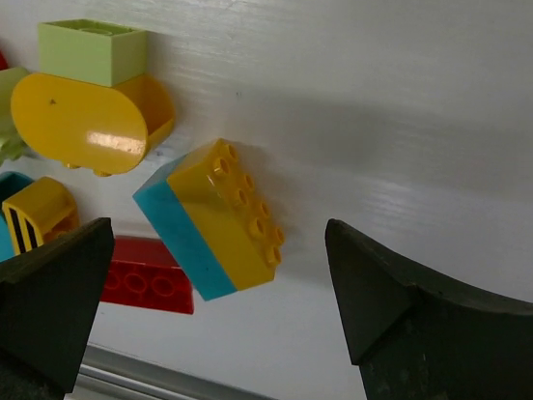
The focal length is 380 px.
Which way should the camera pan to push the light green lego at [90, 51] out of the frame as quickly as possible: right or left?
Right

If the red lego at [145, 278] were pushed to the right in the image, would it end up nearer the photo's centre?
Yes

